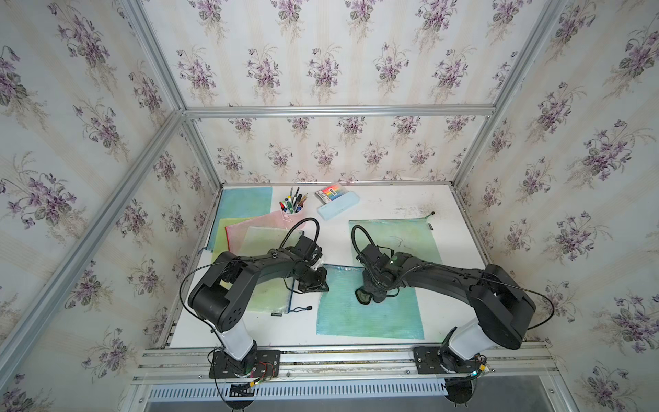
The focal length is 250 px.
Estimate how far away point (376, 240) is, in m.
1.05
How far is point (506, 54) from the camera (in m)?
0.85
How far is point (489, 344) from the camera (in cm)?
52.8
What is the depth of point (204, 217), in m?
1.16
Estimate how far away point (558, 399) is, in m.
0.70
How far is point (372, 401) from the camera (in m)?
0.70
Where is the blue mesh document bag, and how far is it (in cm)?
(233, 203), 116.0 cm
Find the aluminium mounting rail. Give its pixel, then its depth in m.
(518, 363), 0.762 m
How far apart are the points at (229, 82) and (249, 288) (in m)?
0.77
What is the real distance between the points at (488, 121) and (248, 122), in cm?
96.7
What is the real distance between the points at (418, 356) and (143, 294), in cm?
86.7
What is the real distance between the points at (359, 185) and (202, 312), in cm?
92.3
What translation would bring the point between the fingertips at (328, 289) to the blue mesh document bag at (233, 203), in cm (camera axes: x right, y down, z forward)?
-44.2, -31.2, 26.9
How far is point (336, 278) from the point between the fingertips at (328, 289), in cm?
5.0
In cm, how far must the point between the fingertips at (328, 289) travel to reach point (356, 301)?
10.5
